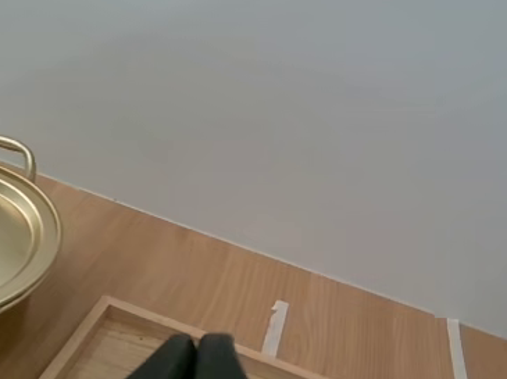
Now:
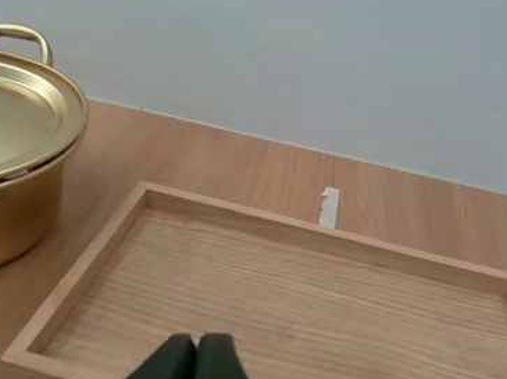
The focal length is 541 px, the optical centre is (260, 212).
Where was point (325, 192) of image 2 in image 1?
[275, 306]
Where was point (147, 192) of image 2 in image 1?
[109, 307]
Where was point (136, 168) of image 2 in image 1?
[103, 269]
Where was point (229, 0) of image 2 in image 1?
[206, 122]
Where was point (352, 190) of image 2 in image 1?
[300, 305]
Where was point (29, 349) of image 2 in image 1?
out of view
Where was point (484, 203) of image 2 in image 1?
[419, 326]
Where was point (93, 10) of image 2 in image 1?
[81, 111]
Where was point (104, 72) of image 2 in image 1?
[85, 165]
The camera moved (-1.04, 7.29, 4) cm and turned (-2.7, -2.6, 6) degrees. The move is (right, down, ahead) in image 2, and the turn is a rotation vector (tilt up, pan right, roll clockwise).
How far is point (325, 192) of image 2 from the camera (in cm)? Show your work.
Same point in image 1: (275, 306)
Lens distortion: small
With the camera's turn undone = (275, 306) rotated by (2.7, 2.6, -6) degrees = (308, 277)
Parallax in y = 277 − 192 = 85 px
Pixels from centre = 277 − 212 = 65 px
Depth = (focal length × move down − pixels from centre × move ahead) / parallax = (541 × 7.29 − 65 × 4) / 85 = (3943.89 − 260) / 85 = 3683.89 / 85 = 43.3 cm
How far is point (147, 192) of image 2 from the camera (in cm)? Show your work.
Same point in image 1: (109, 307)
Lens distortion: small
With the camera's turn undone = (109, 307) rotated by (2.7, 2.6, -6) degrees = (145, 294)
Parallax in y = 294 − 192 = 102 px
Pixels from centre = 294 − 212 = 82 px
Depth = (focal length × move down − pixels from centre × move ahead) / parallax = (541 × 7.29 − 82 × 4) / 102 = (3943.89 − 328) / 102 = 3615.89 / 102 = 35.4 cm
